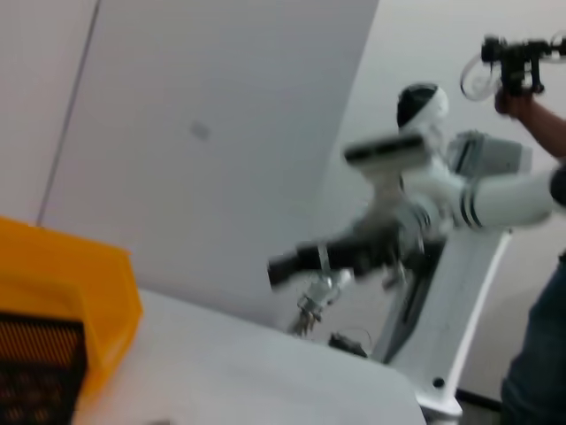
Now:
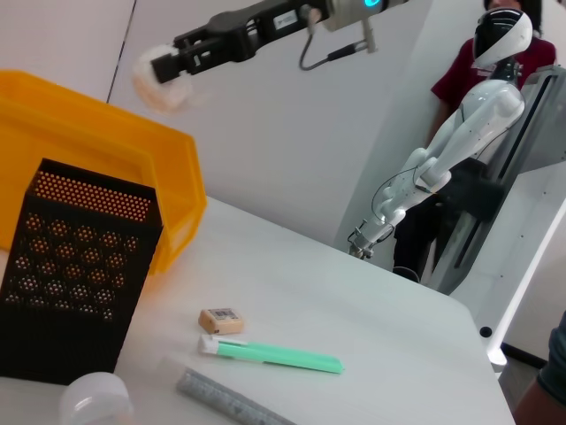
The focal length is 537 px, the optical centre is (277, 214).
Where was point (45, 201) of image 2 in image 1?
out of view
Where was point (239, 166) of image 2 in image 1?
[177, 257]
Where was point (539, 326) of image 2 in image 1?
[492, 369]
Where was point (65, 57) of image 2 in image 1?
out of view
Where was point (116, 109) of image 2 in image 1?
[49, 233]
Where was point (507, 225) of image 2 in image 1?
[446, 278]
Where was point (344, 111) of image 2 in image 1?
[274, 199]
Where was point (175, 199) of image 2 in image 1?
[110, 311]
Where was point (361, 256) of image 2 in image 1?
[310, 321]
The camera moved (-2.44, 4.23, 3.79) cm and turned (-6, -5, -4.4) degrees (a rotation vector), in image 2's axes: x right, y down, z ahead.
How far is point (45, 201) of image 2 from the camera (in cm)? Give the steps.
In image 1: out of view, so can't triangulate
Depth ≈ 27.6 cm
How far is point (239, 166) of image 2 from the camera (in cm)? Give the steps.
In image 1: (177, 257)
Lens distortion: small
Corrected for the turn = (177, 257) rotated by (6, 5, 4.4) degrees = (224, 195)
Parallax in y = 195 - 166 = 29 px
Pixels from centre = 195 - 214 = -19 px
Depth = (focal length * move down - pixels from centre * move ahead) / parallax = (537 * 4.23 - (-19) * 3.79) / 29 = (2271.51 - (-72.01)) / 29 = 2343.52 / 29 = 80.8 cm
